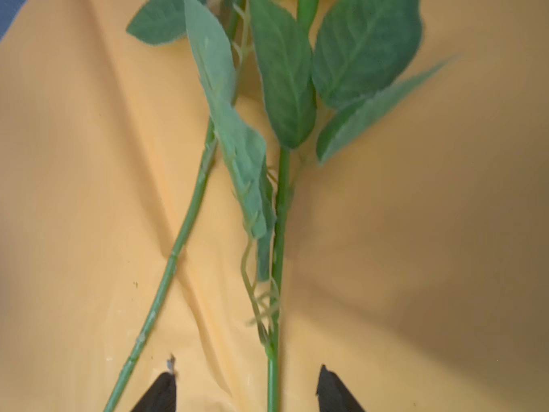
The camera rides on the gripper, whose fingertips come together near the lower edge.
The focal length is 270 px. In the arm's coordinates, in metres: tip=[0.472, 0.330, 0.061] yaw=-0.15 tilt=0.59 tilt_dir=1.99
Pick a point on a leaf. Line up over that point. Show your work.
Leaf: pixel (280, 41)
Going straight down, the gripper lands at: (272, 343)
Error right in the image ≈ 0.013 m
Error up in the image ≈ 0.117 m
Image right, in the arm's axes = (cos(yaw), sin(yaw)) = (cos(-0.15), sin(-0.15)) = (0.989, -0.149)
Image up, in the arm's axes = (-sin(yaw), cos(yaw)) = (0.149, 0.989)
Move = error right * image right + error up * image up = 0.013 * (0.989, -0.149) + 0.117 * (0.149, 0.989) = (0.030, 0.114) m
New position = tip + move = (0.472, 0.330) + (0.030, 0.114) = (0.502, 0.444) m
Length of the move = sqrt(0.030^2 + 0.114^2) = 0.118 m
Lined up before moving (within 0.02 m)? 0.118 >= 0.02, so no
